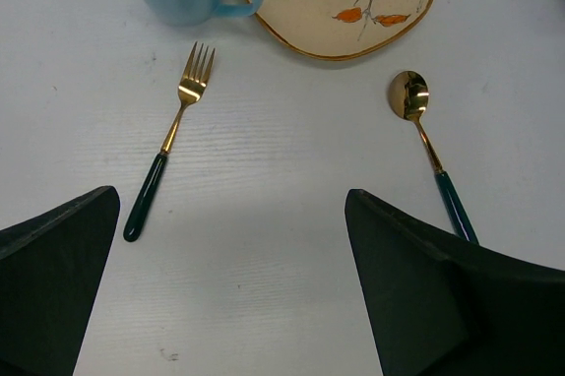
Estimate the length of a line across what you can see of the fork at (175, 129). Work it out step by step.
Physical span ≈ 19.1 cm
Edge pixels: (133, 241), (206, 47)
Apparent span = sqrt((206 - 133)^2 + (241 - 47)^2) = 207 px
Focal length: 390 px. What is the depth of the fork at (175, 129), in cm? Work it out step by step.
Distance from the camera = focal length * physical span / apparent span = 390 * 19.1 / 207 = 36.0 cm
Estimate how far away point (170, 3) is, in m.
0.297
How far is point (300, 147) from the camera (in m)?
0.363
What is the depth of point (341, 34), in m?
0.362
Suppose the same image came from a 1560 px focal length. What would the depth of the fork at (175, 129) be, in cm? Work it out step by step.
Distance from the camera = focal length * physical span / apparent span = 1560 * 19.1 / 207 = 143.9 cm
